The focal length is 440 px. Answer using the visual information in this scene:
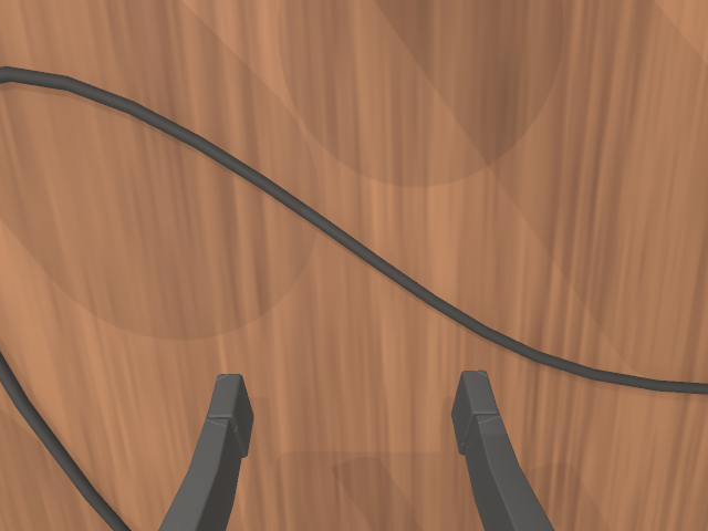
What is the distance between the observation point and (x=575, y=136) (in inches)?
6.10

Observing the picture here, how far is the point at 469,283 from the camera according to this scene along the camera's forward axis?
0.166 meters

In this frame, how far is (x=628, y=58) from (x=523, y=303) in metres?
0.091

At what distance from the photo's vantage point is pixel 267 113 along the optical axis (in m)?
0.144

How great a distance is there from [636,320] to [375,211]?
11.3cm

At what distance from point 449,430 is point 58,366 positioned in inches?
6.07

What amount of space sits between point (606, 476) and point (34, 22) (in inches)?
10.78

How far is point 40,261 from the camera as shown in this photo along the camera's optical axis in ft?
0.495

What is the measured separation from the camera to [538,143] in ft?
0.507

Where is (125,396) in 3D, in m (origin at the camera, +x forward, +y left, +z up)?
(0.166, 0.088, -0.050)

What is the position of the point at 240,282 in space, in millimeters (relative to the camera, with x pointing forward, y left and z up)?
(159, 41, -6)

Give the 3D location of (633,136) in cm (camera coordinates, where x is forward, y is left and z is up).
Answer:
(15.7, -9.8, 4.5)

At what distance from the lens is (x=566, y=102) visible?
15.2 centimetres

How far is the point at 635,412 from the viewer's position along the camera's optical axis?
0.187 m

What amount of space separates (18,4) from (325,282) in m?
0.128

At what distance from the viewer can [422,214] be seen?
0.517 feet

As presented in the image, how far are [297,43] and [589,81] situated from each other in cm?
9.9

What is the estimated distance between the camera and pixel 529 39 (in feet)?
0.477
